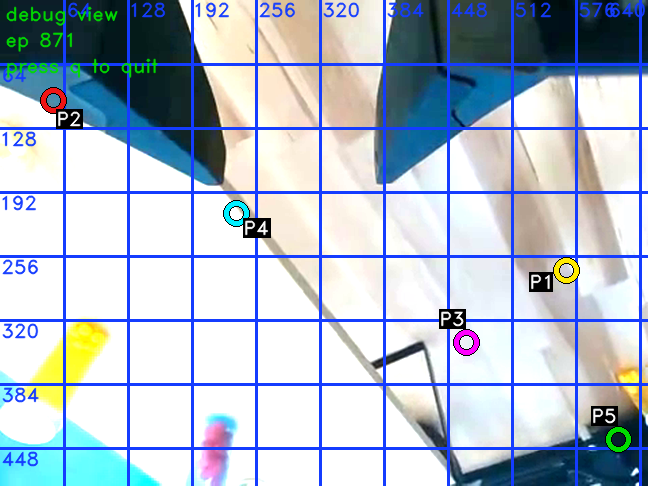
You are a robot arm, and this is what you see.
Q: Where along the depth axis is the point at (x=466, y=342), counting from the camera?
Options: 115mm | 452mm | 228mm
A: 452mm
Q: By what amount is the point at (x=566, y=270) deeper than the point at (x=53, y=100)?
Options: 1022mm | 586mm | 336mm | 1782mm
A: 336mm
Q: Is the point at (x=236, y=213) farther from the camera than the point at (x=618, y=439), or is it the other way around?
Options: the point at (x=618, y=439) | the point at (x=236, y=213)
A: the point at (x=618, y=439)
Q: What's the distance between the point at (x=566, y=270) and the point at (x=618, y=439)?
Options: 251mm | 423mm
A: 251mm
